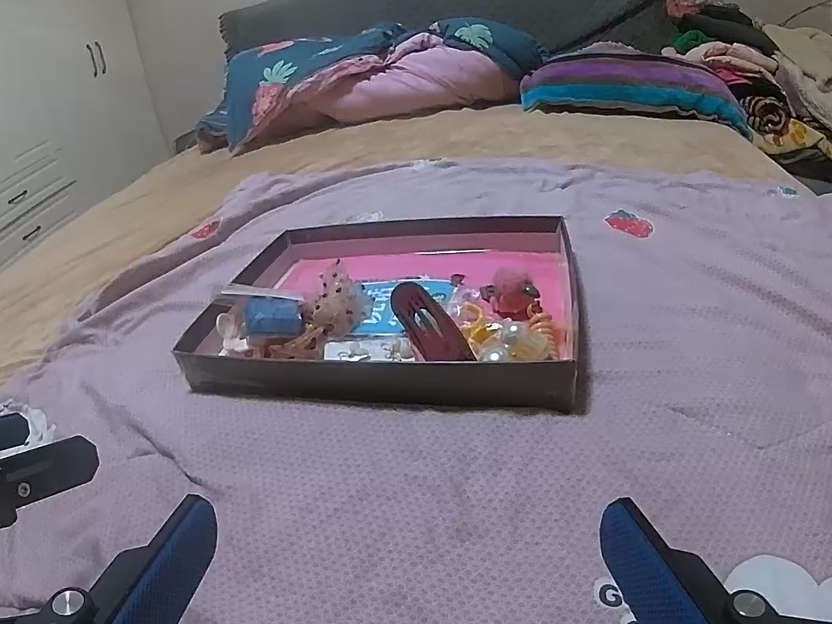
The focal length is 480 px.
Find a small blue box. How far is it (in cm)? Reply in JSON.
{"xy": [267, 317], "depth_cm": 34.5}
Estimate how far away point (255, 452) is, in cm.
29.6
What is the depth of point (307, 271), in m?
0.496
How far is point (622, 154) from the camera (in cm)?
71.9
